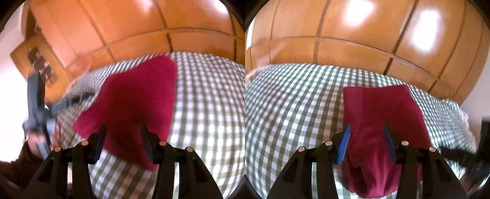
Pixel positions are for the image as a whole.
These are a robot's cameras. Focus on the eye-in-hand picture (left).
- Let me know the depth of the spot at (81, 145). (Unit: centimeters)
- Looks like 7.1 centimeters.
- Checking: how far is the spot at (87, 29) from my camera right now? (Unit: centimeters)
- The spot at (87, 29) sits about 47.5 centimeters away.
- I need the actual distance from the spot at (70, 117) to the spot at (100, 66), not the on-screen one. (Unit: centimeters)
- They're about 50.6 centimeters apart.
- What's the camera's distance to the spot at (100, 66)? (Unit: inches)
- 28.7 inches from the camera.
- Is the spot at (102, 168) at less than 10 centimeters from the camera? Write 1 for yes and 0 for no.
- 0
